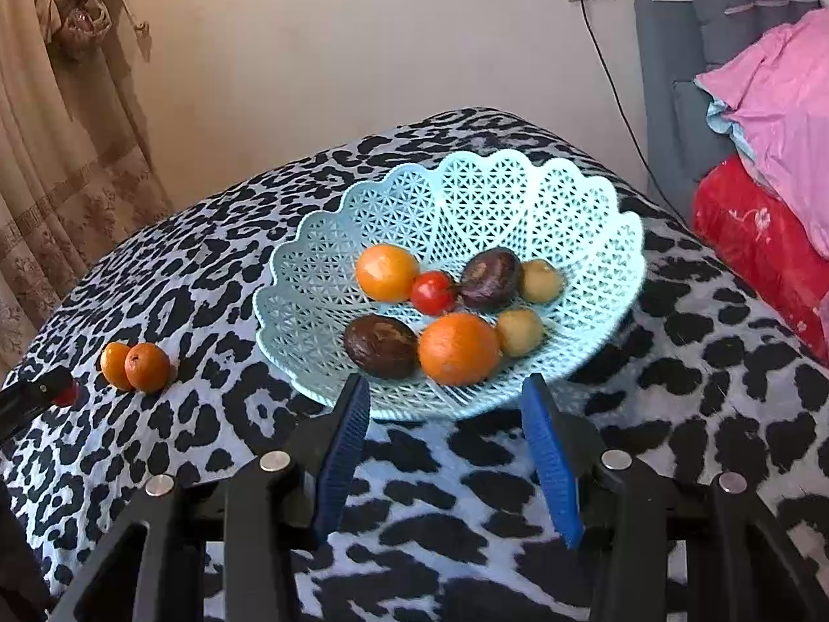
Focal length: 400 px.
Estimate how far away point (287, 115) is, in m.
1.10
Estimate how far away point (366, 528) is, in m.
0.15
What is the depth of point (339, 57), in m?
1.02
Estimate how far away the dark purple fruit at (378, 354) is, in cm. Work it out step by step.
Actual size ≈ 3.3 cm
Edge pixels: (375, 376), (385, 316)
Apparent size = sqrt((385 - 375)^2 + (376 - 316)^2) = 61 px
Depth = focal length * actual size / apparent size = 400 * 3.3 / 61 = 21.6 cm
